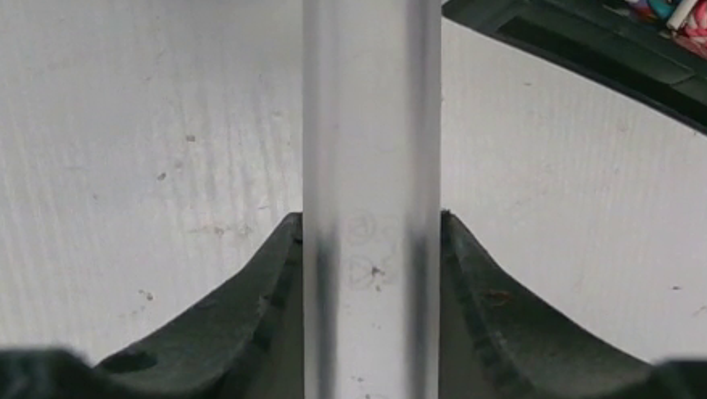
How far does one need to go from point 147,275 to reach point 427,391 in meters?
0.154

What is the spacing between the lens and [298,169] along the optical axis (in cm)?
24.3

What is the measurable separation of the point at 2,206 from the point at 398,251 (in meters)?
0.165

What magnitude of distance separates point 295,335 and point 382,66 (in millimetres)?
48

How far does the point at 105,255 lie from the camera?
0.246 metres

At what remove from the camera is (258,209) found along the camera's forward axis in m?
0.247

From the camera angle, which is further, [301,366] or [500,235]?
[500,235]

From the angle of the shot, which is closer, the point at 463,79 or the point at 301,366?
the point at 301,366

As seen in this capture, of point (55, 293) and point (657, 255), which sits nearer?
point (55, 293)

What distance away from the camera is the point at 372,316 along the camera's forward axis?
0.403 feet

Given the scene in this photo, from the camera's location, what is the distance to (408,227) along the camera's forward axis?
0.123 meters

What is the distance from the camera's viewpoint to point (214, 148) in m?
0.234

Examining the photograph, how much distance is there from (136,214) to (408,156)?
146 mm

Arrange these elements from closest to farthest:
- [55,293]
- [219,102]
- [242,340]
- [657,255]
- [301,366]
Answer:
[242,340], [301,366], [219,102], [55,293], [657,255]

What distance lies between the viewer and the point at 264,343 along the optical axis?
0.271 ft

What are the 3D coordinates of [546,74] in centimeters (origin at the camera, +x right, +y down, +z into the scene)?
(6.9, -4.4, 24.1)

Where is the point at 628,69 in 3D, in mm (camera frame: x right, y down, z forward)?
(81, -38, 199)

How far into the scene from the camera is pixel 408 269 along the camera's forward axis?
123 mm

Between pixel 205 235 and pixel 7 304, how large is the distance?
7.2 cm

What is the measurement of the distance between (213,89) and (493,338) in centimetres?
16.4

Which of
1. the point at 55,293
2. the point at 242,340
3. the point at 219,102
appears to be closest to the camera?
the point at 242,340

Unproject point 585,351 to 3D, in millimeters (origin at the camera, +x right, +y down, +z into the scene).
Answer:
(26, 17, 77)

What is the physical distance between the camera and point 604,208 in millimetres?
270
